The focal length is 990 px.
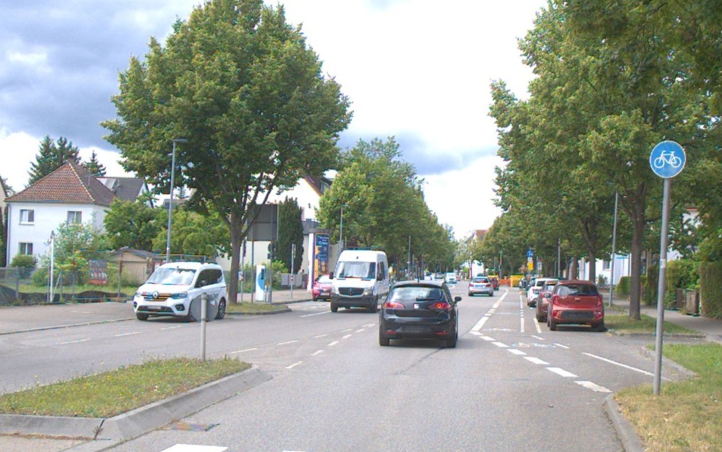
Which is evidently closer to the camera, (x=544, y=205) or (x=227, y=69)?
(x=227, y=69)

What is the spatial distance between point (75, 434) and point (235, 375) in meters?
4.51

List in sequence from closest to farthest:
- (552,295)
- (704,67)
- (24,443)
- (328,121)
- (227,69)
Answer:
1. (24,443)
2. (704,67)
3. (552,295)
4. (227,69)
5. (328,121)

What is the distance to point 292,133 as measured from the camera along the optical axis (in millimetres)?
39900

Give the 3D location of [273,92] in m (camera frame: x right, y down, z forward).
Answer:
(-3.30, -4.76, 37.25)

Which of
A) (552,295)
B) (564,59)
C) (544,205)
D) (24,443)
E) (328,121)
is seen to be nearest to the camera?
(24,443)

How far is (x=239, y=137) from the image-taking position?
3645 centimetres

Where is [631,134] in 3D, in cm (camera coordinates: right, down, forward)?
(782, -250, 2857)

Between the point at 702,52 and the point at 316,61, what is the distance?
81.7 feet

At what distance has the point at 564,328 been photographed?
98.2 feet

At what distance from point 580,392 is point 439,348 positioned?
26.9ft

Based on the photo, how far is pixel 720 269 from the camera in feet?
115

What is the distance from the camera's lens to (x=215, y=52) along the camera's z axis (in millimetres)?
37363

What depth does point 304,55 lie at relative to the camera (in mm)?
38721

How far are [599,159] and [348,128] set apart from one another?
1238cm

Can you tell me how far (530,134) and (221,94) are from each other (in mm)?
11469

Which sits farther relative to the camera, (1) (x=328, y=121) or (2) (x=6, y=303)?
(1) (x=328, y=121)

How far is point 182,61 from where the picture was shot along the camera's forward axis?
1468 inches

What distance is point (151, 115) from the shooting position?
37714 mm

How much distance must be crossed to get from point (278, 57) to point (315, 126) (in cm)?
287

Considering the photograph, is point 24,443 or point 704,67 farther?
point 704,67

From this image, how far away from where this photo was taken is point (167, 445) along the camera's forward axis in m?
8.66

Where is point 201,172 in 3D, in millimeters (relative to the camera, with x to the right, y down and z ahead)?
(-6362, -2022, 39394)
